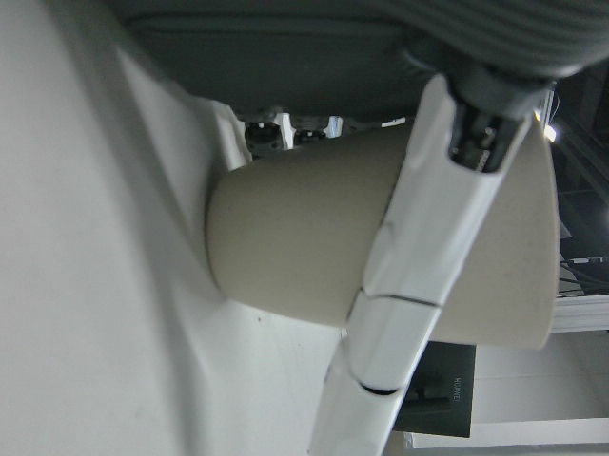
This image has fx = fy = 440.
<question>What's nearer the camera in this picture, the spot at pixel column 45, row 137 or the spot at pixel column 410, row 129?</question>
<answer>The spot at pixel column 45, row 137.</answer>
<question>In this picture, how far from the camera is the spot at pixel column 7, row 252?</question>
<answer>7.0cm.</answer>
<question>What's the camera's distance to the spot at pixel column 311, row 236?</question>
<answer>11.8cm.</answer>
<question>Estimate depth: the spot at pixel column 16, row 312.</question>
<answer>7.1cm.</answer>
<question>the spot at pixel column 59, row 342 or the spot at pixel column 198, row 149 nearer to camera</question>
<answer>The spot at pixel column 59, row 342.</answer>
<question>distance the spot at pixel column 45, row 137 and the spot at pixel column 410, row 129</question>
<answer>8.5cm.</answer>
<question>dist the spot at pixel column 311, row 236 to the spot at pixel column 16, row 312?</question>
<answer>6.8cm.</answer>
